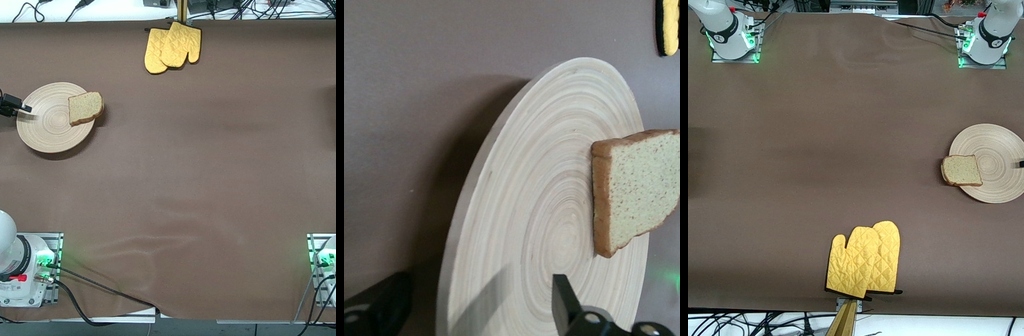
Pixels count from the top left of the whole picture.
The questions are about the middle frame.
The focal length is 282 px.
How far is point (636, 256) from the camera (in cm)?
32.6
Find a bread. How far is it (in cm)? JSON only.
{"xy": [642, 188], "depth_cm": 28.3}
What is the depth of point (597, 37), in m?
0.294
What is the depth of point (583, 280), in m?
0.273
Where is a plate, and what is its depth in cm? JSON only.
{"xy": [533, 217], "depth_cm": 20.3}
